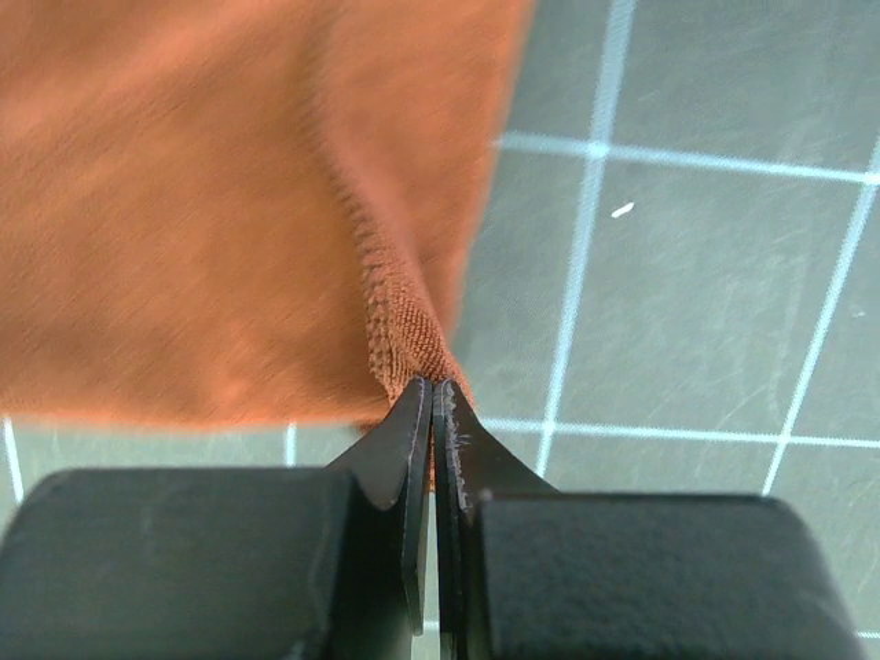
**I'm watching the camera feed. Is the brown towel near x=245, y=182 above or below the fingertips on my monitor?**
Above.

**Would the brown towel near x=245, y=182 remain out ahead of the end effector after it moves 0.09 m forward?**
No.

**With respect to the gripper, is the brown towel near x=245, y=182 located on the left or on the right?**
Left.

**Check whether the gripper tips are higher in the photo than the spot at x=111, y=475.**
Yes.

